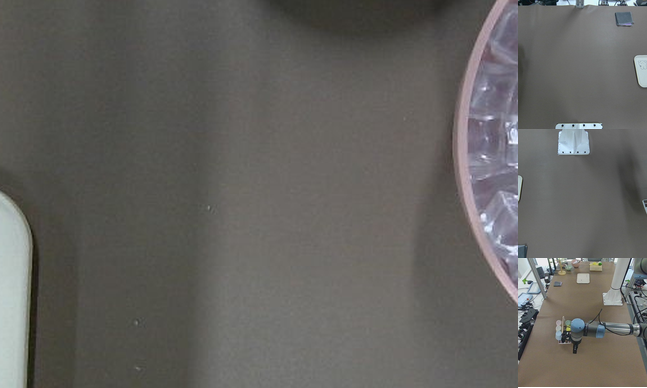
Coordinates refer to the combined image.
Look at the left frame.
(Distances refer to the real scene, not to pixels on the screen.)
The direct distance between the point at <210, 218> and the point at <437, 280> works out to 0.129 meters.
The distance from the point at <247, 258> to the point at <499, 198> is 0.139 meters.
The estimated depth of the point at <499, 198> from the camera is 0.247 meters.
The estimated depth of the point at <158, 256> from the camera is 0.330 meters.
